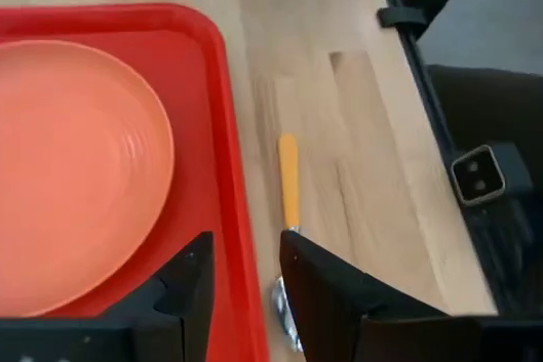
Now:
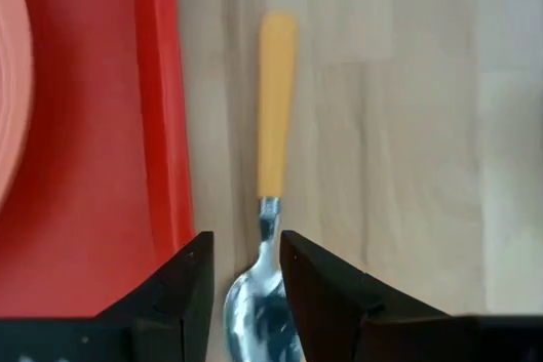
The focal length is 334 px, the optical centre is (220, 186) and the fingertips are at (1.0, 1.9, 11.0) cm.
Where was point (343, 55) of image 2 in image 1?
[325, 155]
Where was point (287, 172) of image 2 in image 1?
[302, 219]
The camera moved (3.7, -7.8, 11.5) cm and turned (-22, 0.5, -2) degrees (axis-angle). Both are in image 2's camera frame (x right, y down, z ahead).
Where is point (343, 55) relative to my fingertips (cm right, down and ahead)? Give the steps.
Match in image 1: (325, 155)
Lens distortion: small
With the camera's turn undone = (325, 155) rotated by (22, -0.5, 2) degrees = (337, 18)
Shift in y = 18 - 55 = -37 px
Pixels from centre = 18 - 186 = -168 px
Depth = (focal length * move down - pixels from centre * move ahead) / shift = (334 * (-7.8) - (-168) * 11.5) / (-37) = (-2605.2 - (-1932)) / (-37) = -673.2 / (-37) = 18.2 cm
Right of the camera = (x - centre x) * depth / focal length = (343 - 220) * 18.2 / 334 = 6.7 cm
Down from the camera = (y - centre y) * depth / focal length = (55 - 186) * 18.2 / 334 = -7.1 cm
From the fingertips = (right, down, depth) - fingertips = (6.7, -7.1, 18.2) - (1.0, 1.9, 11.0) = (5.7, -9.0, 7.2) cm
Between the fingers? no
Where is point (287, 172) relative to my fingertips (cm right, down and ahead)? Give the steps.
Match in image 1: (302, 219)
Lens distortion: small
With the camera's turn undone = (302, 219) rotated by (22, -0.5, 2) degrees = (303, 91)
Shift in y = 91 - 172 = -81 px
Pixels from centre = 91 - 186 = -95 px
Depth = (focal length * move down - pixels from centre * move ahead) / shift = (334 * (-7.8) - (-95) * 11.5) / (-81) = (-2605.2 - (-1092.5)) / (-81) = -1512.7 / (-81) = 18.7 cm
Right of the camera = (x - centre x) * depth / focal length = (287 - 220) * 18.7 / 334 = 3.8 cm
Down from the camera = (y - centre y) * depth / focal length = (172 - 186) * 18.7 / 334 = -0.8 cm
From the fingertips = (right, down, depth) - fingertips = (3.8, -0.8, 18.7) - (1.0, 1.9, 11.0) = (2.8, -2.7, 7.7) cm
Between the fingers? no
